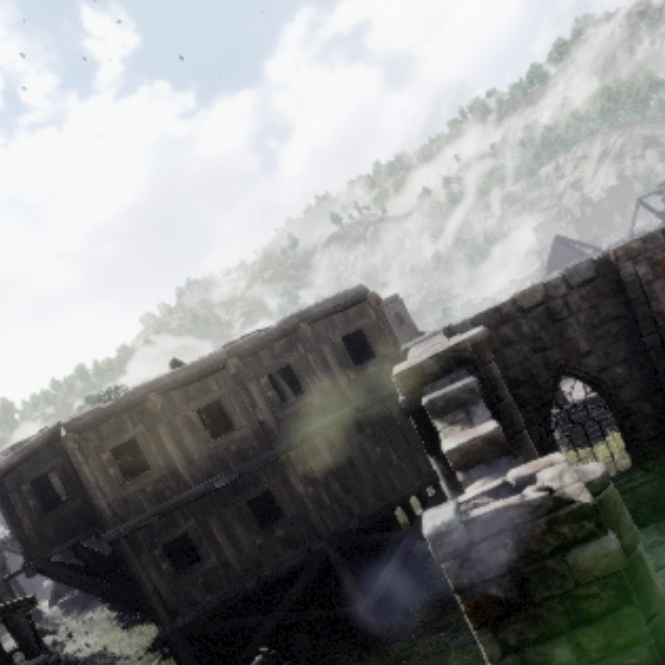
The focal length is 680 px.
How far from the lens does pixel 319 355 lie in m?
19.1

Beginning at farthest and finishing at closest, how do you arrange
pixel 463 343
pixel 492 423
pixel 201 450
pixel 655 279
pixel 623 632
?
pixel 201 450
pixel 655 279
pixel 463 343
pixel 492 423
pixel 623 632

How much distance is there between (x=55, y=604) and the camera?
43.0m

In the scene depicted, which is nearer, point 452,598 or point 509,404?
point 509,404

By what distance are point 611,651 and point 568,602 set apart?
560 mm

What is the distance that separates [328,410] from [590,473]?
45.3ft

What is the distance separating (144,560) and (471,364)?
10.9m

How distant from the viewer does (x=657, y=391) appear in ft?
48.0

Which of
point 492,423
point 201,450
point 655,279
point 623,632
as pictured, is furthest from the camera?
point 201,450

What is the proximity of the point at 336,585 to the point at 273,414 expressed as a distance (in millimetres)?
5999

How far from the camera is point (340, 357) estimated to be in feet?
63.3

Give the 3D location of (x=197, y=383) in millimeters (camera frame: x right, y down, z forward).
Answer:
(-3477, 1454, 18236)

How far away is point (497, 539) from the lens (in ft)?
16.3

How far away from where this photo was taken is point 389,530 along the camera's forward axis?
68.6ft

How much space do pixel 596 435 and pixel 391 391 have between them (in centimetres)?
1342

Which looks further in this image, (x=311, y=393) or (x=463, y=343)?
(x=311, y=393)

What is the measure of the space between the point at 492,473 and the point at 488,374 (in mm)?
2508

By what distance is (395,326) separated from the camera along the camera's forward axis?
4445cm

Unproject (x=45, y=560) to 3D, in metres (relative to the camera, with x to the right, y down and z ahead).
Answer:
(-7.81, 6.31, 18.43)

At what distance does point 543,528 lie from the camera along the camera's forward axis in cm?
494

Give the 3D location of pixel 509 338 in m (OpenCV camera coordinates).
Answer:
(3.99, 0.20, 15.02)

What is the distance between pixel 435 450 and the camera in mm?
10344

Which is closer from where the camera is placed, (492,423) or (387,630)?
(492,423)
